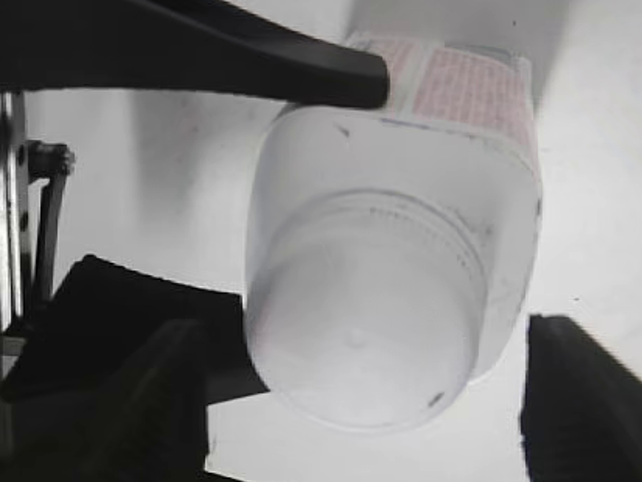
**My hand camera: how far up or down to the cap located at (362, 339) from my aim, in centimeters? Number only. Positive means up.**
+0.6

